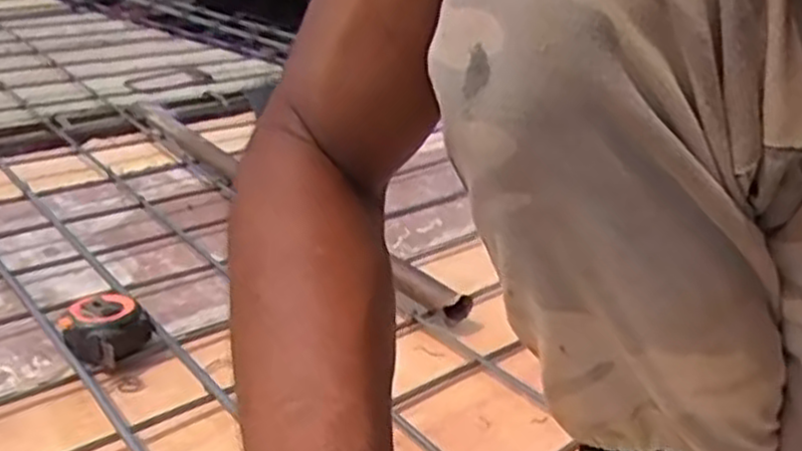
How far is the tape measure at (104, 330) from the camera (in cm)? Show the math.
Edges: (71, 352), (139, 304)
Actual span ≈ 7.6 cm
Span in pixels = sqrt((139 - 71)^2 + (352 - 304)^2) = 83 px
Focal length ≈ 800 px
Depth = focal length * actual span / span in pixels = 800 * 7.6 / 83 = 73.3 cm
